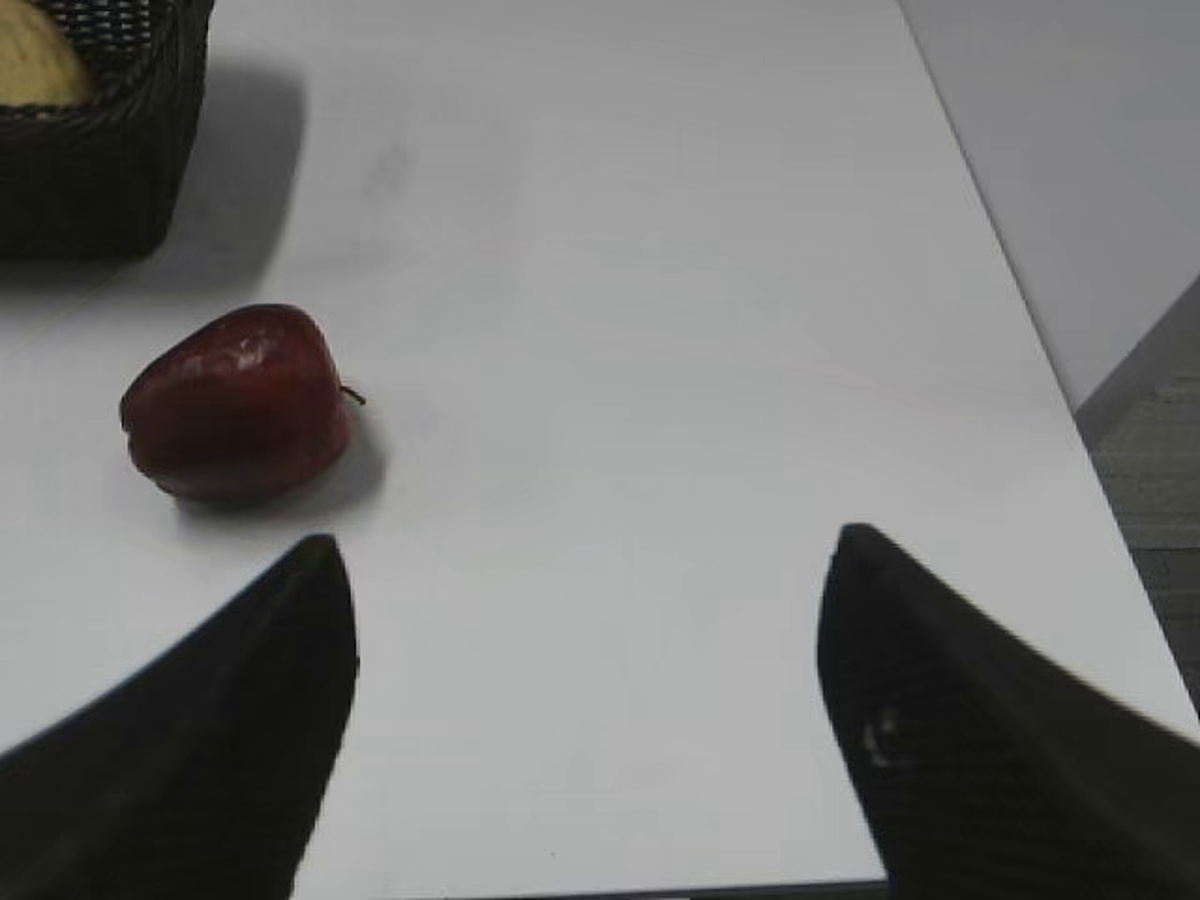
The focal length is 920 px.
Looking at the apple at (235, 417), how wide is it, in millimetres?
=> 73 millimetres
